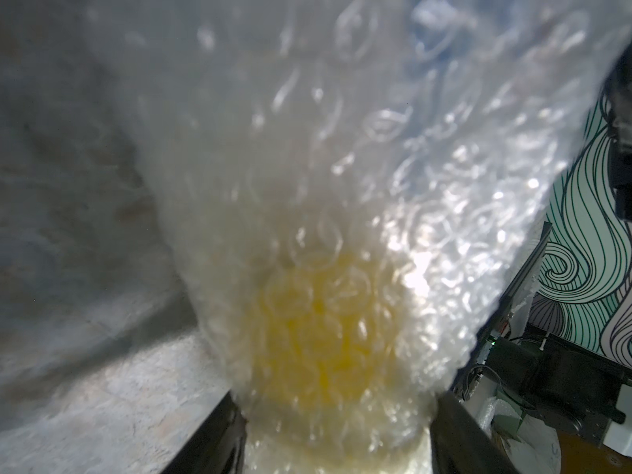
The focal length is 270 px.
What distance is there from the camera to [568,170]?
17.43 inches

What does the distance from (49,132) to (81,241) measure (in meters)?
0.03

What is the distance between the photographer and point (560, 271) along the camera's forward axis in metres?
0.53

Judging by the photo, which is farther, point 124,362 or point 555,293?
point 555,293

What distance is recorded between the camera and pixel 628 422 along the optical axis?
252mm

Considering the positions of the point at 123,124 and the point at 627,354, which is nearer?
the point at 123,124

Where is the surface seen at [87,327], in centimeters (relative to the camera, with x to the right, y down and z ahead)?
(-7.0, 2.6, 8.7)

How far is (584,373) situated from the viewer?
303 millimetres

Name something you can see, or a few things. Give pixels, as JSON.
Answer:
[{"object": "wrapped glass", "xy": [316, 348]}]

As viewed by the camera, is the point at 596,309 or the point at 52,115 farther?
the point at 596,309

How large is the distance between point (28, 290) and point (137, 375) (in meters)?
0.04

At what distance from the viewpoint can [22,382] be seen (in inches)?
3.23

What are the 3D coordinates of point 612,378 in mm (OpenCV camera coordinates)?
(354, 158, 289)

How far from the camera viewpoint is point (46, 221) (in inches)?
2.95

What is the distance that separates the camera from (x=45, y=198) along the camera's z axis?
73mm

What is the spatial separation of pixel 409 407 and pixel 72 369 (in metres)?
0.10

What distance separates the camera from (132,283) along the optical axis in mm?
91

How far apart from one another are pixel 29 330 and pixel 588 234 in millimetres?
710
